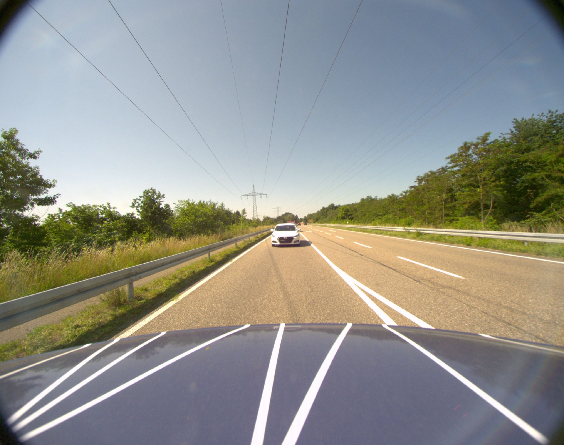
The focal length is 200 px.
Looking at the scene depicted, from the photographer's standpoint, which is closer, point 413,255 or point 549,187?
point 413,255

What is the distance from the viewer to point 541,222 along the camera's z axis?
14.3m

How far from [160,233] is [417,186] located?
37.7 metres

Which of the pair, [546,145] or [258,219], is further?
[258,219]

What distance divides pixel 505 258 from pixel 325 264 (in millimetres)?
6702

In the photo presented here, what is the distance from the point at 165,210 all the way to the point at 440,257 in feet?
59.1

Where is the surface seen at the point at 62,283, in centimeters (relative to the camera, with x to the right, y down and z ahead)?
(-620, 164, 557)

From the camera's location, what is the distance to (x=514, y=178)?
741 inches

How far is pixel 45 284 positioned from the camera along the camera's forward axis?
18.8 ft

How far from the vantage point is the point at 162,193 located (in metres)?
16.9

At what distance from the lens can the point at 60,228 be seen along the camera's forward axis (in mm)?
14909

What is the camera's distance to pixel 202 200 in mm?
45251

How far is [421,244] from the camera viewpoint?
1215cm

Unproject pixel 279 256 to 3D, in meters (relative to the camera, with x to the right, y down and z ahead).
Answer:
(-0.19, 1.57, 9.83)

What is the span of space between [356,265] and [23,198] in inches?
699

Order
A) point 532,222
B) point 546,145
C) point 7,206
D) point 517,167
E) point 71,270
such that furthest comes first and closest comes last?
point 517,167
point 546,145
point 532,222
point 7,206
point 71,270

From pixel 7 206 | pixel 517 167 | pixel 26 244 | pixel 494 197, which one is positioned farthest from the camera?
pixel 494 197

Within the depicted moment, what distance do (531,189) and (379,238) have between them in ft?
59.3

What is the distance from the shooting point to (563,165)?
1606 cm

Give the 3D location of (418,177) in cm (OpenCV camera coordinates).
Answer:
(1919, -667, 2815)

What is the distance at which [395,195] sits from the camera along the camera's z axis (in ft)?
110

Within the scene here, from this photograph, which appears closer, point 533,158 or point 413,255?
point 413,255

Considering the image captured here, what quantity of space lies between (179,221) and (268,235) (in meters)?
10.1
